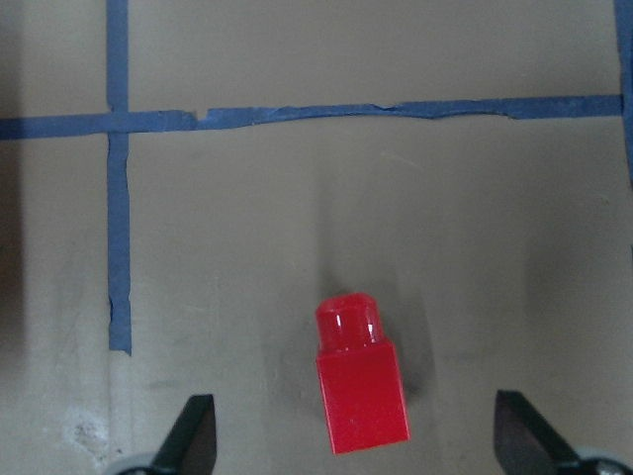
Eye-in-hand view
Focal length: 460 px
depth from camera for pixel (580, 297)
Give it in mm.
207 millimetres

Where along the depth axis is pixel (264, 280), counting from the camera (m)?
0.208 metres

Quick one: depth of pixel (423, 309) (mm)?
207 millimetres

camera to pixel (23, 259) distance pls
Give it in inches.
8.2 inches

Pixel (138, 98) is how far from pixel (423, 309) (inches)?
6.4 inches

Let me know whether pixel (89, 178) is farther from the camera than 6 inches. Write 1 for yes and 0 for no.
1

